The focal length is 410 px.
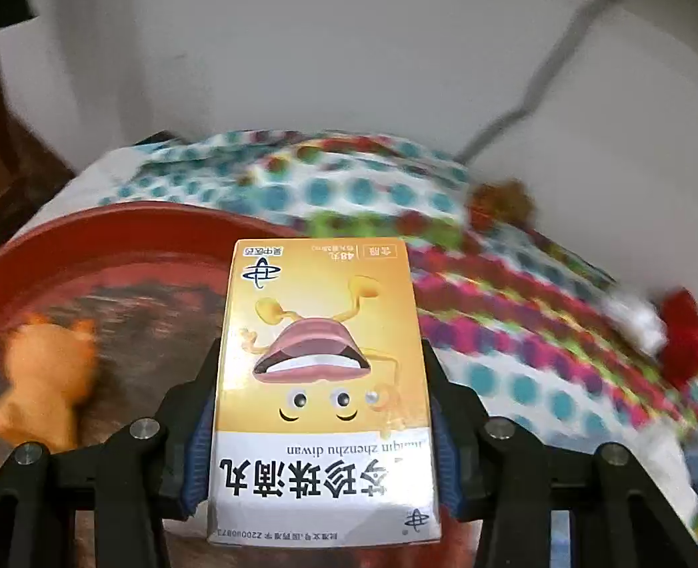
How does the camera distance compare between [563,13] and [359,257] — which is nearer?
[359,257]

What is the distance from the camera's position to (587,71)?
0.921 feet

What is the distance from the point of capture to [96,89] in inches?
27.89

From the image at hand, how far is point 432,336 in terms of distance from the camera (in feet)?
0.93

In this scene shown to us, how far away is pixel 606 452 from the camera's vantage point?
2.71 inches

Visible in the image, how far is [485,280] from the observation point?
0.33 m

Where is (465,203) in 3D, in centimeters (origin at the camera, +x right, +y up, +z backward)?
(10.5, 7.1, -35.7)

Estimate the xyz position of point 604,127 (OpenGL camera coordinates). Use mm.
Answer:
(235, 134, -301)

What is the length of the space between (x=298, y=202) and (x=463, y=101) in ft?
0.64

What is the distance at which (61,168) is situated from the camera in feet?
3.46

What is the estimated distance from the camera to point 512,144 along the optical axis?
0.36m

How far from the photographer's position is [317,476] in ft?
0.28

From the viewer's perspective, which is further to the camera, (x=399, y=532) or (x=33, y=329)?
(x=33, y=329)

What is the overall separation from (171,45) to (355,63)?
338mm

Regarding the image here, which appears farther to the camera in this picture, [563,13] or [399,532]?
[563,13]

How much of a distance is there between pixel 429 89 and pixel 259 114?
0.25m

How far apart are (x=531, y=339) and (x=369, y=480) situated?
0.25m

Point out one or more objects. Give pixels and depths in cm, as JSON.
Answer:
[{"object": "yellow medicine box", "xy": [320, 359], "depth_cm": 10.3}, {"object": "orange toy", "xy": [47, 386], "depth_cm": 15.6}, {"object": "tablecloth", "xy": [523, 326], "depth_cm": 30.5}]
